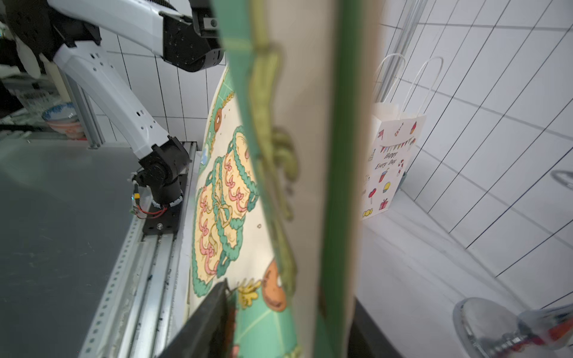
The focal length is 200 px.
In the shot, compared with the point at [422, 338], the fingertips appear higher.
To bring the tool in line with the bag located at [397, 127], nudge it right.
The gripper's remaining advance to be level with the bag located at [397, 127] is 0.345 m.
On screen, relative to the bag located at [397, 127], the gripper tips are lower.
